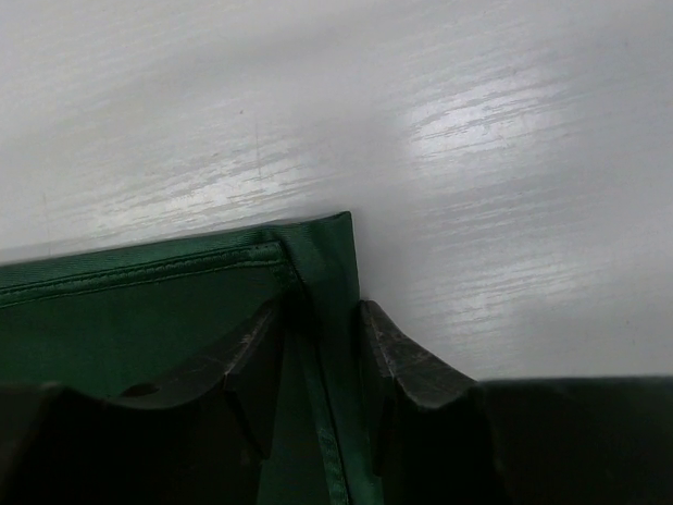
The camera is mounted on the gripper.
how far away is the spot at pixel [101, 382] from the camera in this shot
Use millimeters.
159 millimeters

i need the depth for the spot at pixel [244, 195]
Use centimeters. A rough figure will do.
14 centimeters

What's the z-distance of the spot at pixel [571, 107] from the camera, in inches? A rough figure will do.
5 inches

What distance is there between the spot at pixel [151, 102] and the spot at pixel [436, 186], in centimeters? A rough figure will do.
10 centimeters

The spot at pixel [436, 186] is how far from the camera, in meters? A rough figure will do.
0.14 meters

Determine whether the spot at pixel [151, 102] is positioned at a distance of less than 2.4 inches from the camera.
nope

